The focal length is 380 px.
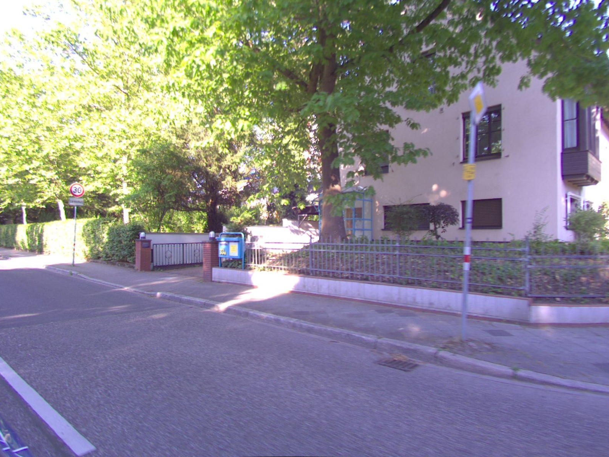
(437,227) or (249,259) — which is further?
(437,227)

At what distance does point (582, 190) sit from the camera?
14.6m

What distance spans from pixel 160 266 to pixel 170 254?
76cm

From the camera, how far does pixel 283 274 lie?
30.3 ft

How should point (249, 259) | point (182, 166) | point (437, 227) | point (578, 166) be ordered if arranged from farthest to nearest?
point (182, 166) > point (437, 227) > point (578, 166) > point (249, 259)

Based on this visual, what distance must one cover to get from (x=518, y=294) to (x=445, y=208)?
643cm

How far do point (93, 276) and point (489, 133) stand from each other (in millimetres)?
14781

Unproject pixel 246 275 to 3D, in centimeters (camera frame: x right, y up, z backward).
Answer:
(-159, -123, -1018)

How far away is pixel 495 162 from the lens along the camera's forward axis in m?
13.6

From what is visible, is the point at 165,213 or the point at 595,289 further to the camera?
the point at 165,213

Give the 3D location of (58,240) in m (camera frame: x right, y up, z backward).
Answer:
(-13.85, -0.64, -20.82)

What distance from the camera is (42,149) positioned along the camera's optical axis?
25093 mm

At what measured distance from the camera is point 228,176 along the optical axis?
20742 mm

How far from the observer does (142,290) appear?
1014cm

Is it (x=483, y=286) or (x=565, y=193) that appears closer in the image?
(x=483, y=286)

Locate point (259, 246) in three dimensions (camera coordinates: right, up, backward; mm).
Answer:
(-1400, -533, -11754)

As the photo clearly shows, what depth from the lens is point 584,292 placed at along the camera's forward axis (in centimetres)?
596

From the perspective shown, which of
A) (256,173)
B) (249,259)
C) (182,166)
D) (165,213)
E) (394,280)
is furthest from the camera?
(256,173)

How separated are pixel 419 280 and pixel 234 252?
5.37 metres

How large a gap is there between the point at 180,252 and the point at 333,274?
31.0 ft

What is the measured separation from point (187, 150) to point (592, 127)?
592 inches

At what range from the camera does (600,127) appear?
14.0 m

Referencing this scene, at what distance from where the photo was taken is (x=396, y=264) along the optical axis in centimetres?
854
